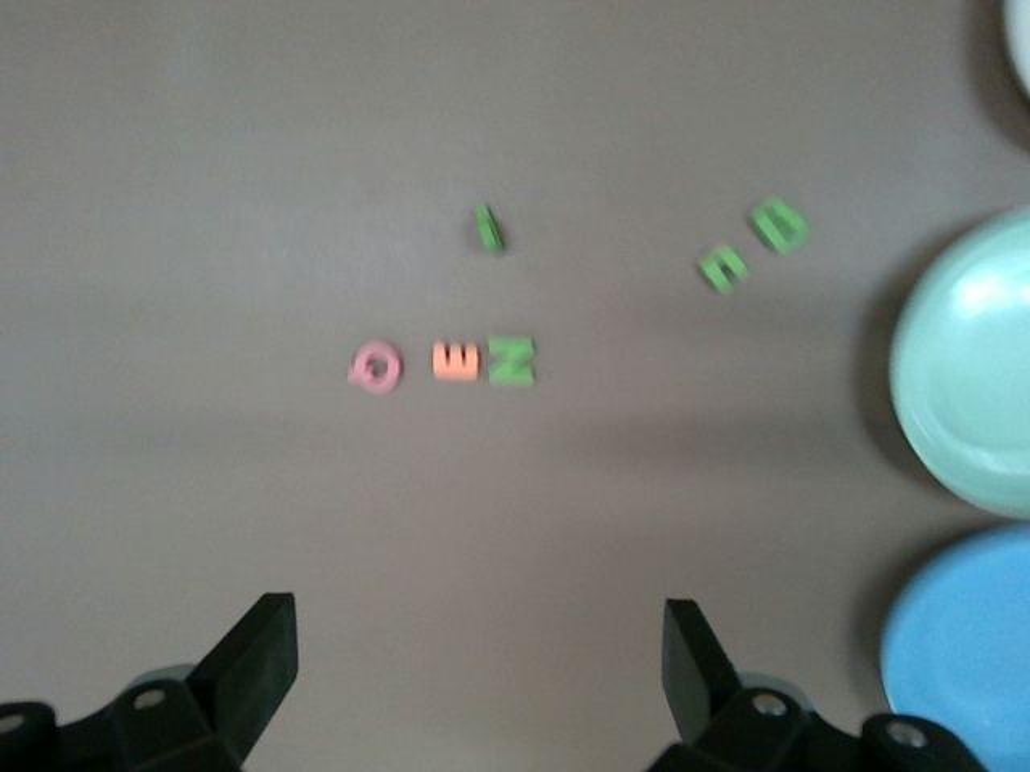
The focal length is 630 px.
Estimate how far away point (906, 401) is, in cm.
41.8
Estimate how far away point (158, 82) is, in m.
0.43
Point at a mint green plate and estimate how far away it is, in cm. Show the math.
Pixel: (959, 357)
Edge pixels: (959, 240), (959, 496)
Size in pixels = 496 - 240 = 256 px
Actual size ~ 17.1 cm
Distance from the camera = focal length * actual size / size in pixels = 630 * 17.1 / 256 = 42.1 cm
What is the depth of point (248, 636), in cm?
12.7
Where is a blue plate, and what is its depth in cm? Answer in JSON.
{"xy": [956, 636], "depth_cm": 45.8}
